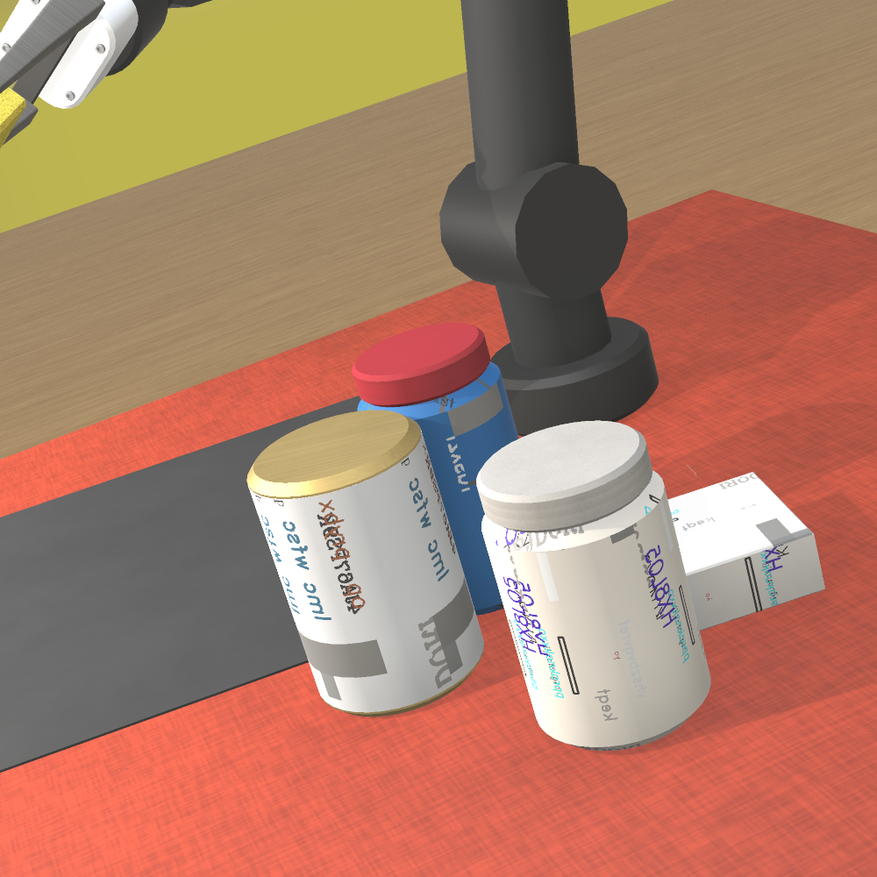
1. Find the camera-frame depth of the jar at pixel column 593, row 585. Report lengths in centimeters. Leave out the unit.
59.3
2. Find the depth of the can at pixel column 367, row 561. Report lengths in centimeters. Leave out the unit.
66.2
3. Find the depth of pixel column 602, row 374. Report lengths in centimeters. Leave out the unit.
89.4
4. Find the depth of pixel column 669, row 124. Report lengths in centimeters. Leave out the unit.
411.3
